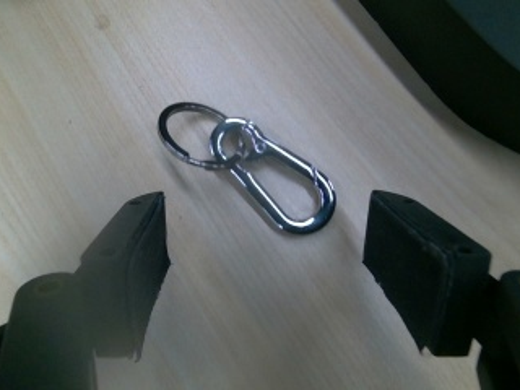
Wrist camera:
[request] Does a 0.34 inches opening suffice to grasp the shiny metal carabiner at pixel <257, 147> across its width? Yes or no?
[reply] no
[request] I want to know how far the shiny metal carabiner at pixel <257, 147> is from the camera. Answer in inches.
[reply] Depth: 4.9 inches.
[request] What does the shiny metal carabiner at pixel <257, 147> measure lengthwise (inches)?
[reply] I'd guess 2.0 inches.
